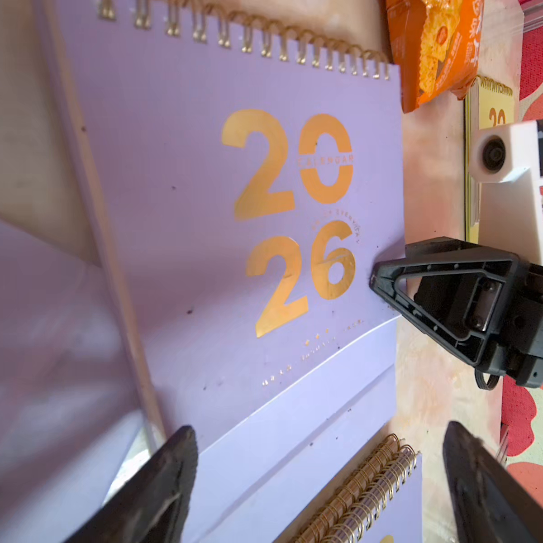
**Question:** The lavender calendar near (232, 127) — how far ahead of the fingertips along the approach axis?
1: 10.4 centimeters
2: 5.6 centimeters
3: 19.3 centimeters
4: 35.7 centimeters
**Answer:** 2

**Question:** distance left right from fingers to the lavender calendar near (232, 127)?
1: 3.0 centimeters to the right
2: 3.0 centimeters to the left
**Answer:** 2

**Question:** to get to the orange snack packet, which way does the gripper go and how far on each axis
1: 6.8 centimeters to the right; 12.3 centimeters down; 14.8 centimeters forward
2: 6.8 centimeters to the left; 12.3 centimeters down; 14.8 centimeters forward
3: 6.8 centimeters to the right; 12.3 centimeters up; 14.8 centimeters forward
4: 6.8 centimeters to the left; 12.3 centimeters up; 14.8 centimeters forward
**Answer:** 3

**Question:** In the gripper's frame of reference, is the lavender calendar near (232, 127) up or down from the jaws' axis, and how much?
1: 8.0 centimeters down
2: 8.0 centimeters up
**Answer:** 2

